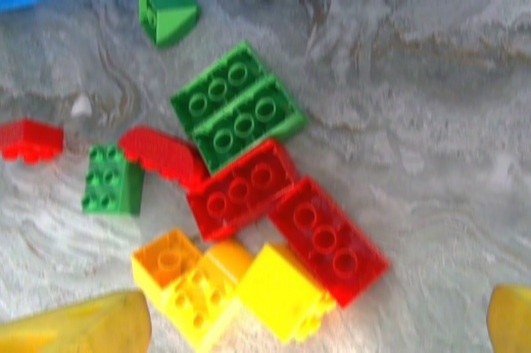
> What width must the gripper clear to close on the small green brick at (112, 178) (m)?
About 0.037 metres.
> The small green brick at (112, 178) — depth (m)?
About 0.257 metres.
